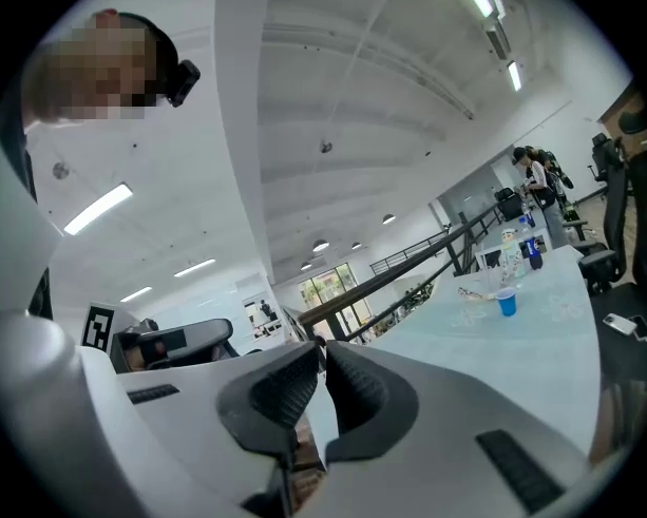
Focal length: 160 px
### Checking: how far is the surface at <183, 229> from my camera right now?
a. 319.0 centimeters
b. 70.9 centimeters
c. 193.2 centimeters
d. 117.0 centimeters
a

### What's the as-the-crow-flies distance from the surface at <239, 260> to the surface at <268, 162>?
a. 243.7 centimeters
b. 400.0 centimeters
b

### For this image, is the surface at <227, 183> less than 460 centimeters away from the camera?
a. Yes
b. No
a

